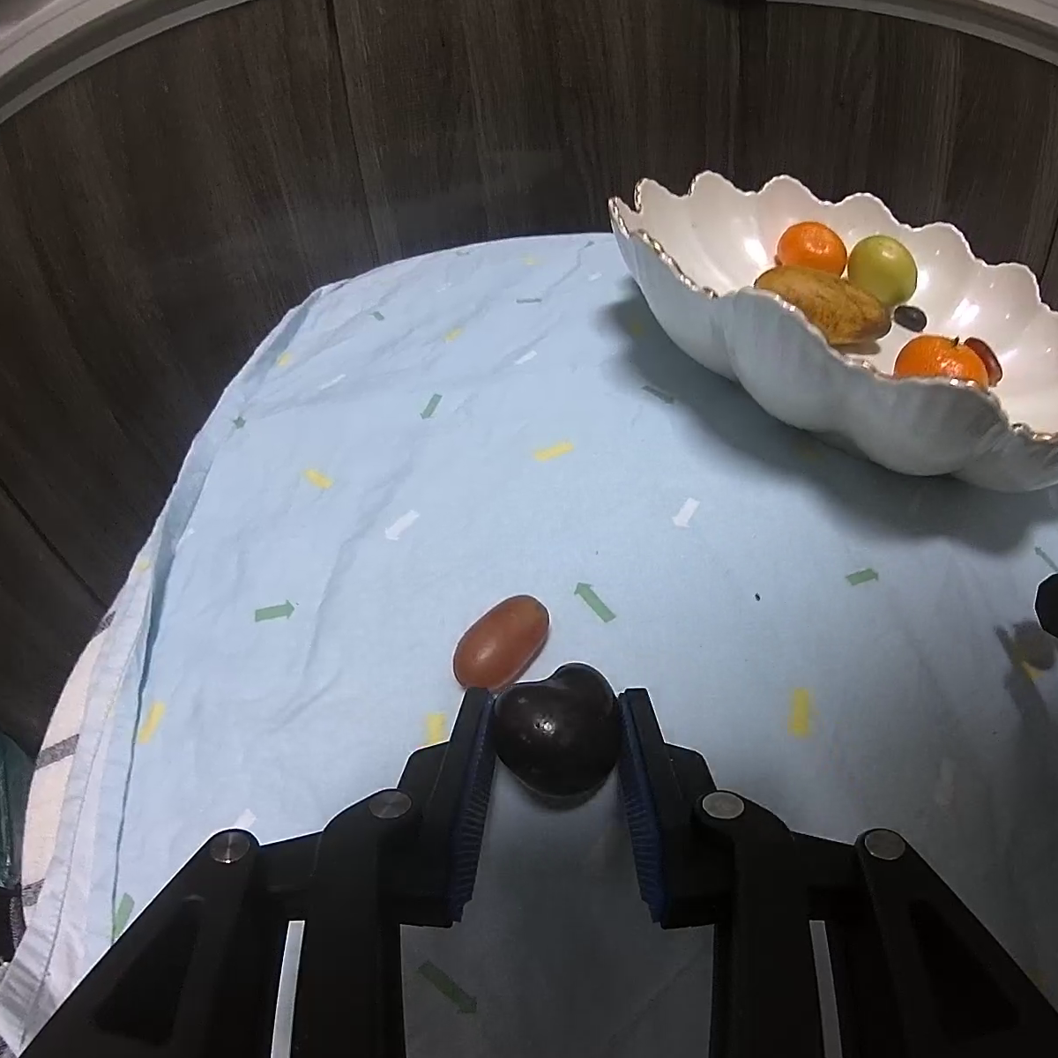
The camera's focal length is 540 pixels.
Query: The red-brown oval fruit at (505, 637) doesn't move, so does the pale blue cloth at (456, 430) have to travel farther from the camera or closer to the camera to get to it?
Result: Closer
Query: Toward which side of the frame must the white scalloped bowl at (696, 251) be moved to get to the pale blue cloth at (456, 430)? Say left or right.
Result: Left
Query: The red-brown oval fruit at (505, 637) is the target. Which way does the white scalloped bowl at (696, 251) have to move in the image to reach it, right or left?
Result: Left
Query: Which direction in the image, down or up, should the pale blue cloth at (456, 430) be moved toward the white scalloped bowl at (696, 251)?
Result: Up
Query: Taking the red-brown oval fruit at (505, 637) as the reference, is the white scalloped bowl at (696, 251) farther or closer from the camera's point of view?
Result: Farther
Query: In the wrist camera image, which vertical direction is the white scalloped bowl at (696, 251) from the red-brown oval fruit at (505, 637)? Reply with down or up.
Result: Up
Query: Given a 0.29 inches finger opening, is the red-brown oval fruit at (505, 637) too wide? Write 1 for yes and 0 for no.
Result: 1
